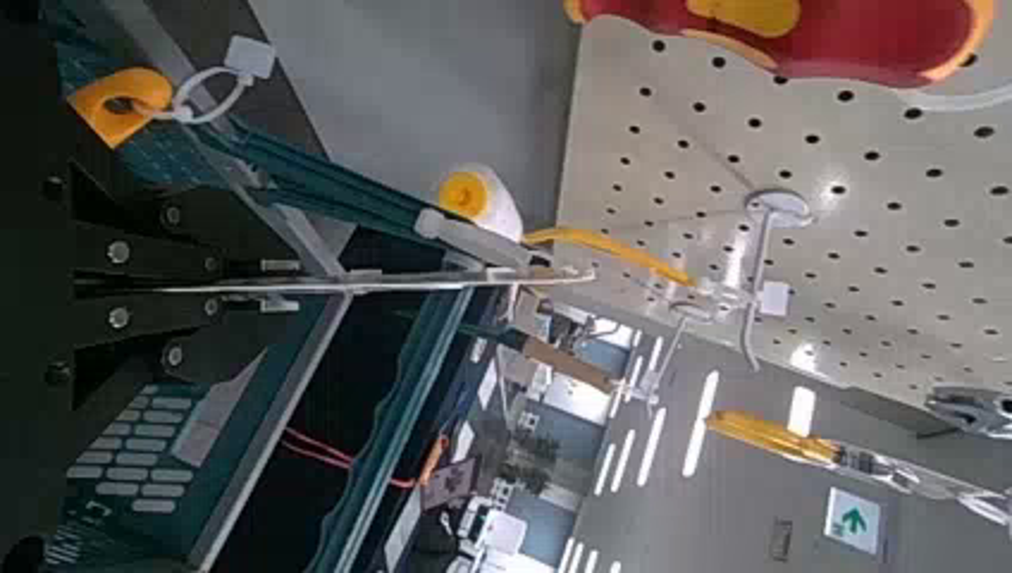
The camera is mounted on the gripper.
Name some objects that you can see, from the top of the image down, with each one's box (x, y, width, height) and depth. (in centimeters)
- white pegboard: [559, 19, 453, 387], 32.7 cm
- white cable tie: [134, 67, 121, 57], 18.2 cm
- white and yellow bottle: [437, 165, 86, 76], 27.0 cm
- white pegboard hook: [740, 189, 74, 181], 30.7 cm
- green exit sign: [823, 487, 58, 67], 244.5 cm

